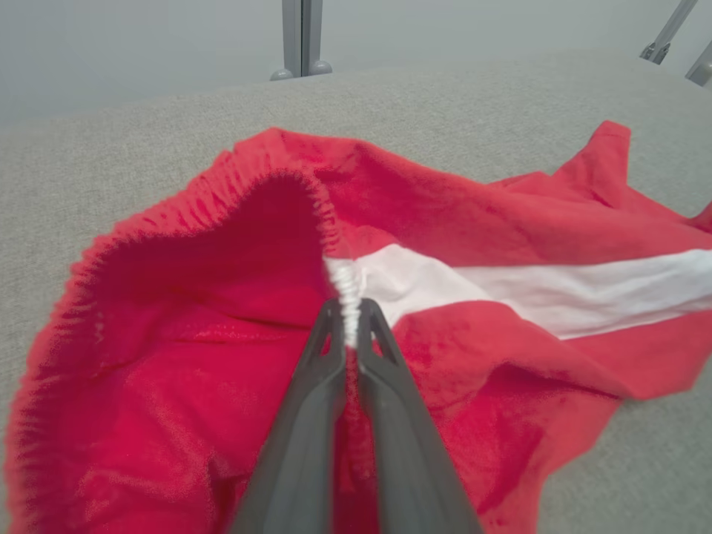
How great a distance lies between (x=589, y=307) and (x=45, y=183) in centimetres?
28.0

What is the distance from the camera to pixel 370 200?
0.423ft

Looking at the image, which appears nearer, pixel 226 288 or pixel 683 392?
pixel 226 288

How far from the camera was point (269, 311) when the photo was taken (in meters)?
0.135

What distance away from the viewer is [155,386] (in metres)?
0.120

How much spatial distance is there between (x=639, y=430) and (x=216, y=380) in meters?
0.172

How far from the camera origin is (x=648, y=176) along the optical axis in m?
0.262

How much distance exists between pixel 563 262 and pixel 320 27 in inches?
23.50

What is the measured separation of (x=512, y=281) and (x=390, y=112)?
187 mm

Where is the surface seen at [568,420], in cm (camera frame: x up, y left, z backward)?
(-5.7, -8.0, -13.1)

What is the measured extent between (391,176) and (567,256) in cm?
7.8

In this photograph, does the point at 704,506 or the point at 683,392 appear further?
the point at 683,392

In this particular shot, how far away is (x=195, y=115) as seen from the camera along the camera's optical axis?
0.854ft

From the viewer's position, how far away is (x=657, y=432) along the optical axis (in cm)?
14.5

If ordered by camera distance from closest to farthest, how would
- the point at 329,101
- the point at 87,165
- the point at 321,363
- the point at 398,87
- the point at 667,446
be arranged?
the point at 321,363 < the point at 667,446 < the point at 87,165 < the point at 329,101 < the point at 398,87

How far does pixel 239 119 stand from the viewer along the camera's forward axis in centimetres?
25.9

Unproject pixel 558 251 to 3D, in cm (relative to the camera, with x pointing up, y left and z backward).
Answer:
(0.6, -8.0, -14.1)

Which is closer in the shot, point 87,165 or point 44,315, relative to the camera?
point 44,315

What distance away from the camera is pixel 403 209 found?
0.131 metres

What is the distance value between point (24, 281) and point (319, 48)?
587 millimetres

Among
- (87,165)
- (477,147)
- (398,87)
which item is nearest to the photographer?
(87,165)

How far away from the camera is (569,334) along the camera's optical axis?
151 mm

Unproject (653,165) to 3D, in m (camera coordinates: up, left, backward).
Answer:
(0.079, -0.229, -0.273)
